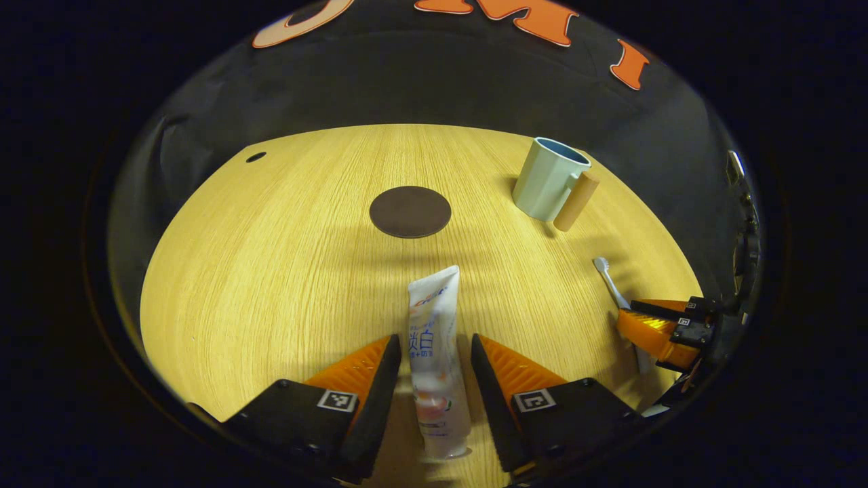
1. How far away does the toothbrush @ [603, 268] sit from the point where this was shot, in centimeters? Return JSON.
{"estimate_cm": 19.2}
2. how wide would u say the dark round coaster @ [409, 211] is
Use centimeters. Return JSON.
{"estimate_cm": 8.6}
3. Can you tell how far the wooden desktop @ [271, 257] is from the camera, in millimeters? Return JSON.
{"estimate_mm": 165}
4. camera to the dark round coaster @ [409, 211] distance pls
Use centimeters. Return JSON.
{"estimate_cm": 22.0}
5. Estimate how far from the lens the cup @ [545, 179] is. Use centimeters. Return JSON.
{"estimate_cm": 19.7}
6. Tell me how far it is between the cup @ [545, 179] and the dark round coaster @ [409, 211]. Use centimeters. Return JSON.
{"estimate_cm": 15.0}
